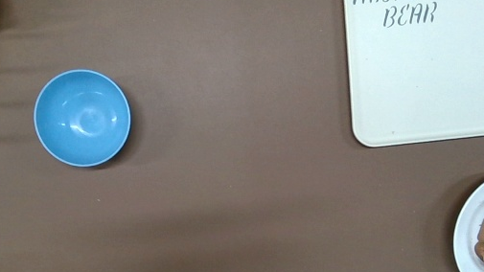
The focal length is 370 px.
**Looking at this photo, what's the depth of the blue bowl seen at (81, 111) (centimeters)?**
Roughly 55.3 cm.

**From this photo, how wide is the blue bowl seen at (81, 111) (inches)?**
Roughly 5.2 in.

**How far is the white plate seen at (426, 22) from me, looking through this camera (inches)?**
Roughly 22.0 in.

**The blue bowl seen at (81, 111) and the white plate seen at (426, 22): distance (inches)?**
Roughly 21.2 in.

